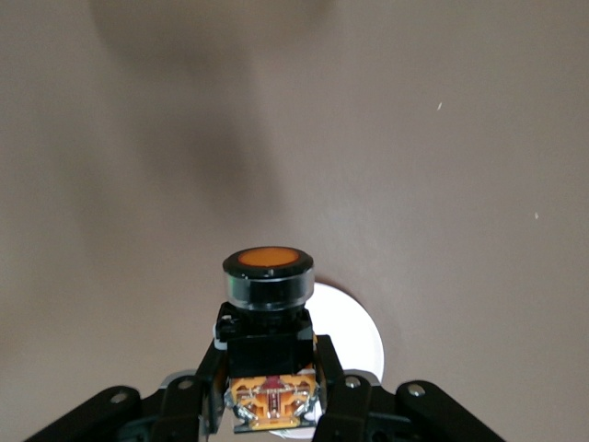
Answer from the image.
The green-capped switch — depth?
I can't see the green-capped switch here.

